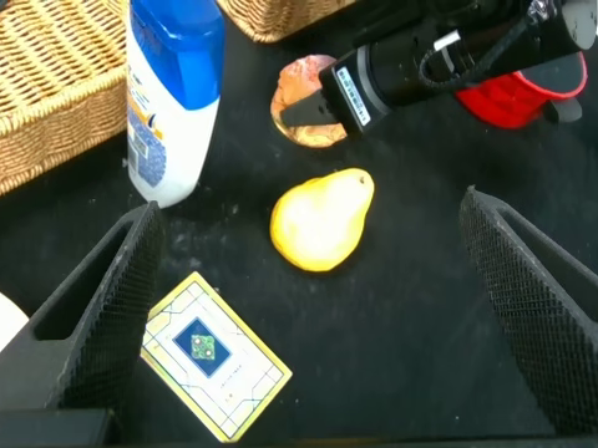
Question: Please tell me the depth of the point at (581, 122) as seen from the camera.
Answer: 0.541 m.

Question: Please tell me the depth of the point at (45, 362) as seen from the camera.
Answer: 0.064 m.

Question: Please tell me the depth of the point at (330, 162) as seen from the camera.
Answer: 0.369 m.

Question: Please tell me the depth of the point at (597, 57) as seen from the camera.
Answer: 0.620 m.

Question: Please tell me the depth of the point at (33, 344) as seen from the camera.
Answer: 0.067 m.

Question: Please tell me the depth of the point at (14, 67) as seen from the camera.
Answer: 0.284 m.

